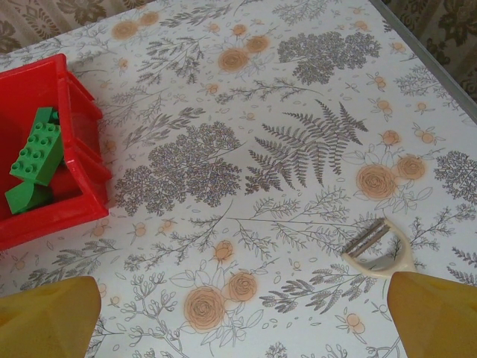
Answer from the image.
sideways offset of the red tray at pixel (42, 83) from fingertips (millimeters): left 226
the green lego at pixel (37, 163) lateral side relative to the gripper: left
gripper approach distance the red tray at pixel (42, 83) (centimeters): 28
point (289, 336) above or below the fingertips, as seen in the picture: below
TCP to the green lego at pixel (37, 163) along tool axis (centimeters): 21
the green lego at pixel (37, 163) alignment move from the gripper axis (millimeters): left 207, down 39
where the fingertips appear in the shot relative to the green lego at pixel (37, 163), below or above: below
